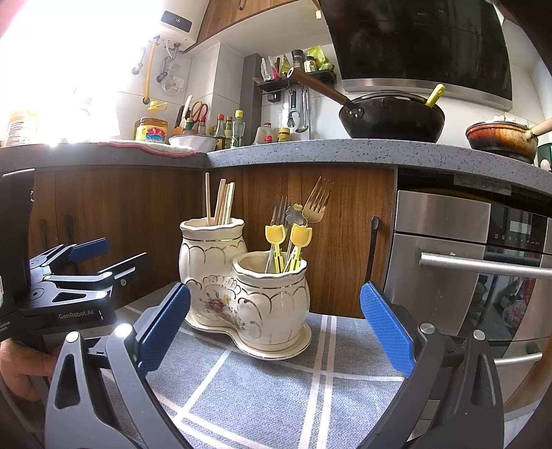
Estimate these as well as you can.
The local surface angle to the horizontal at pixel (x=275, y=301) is 70°.
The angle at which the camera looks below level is 10°.
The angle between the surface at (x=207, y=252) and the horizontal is 72°.
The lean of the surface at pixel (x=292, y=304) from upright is 12°.
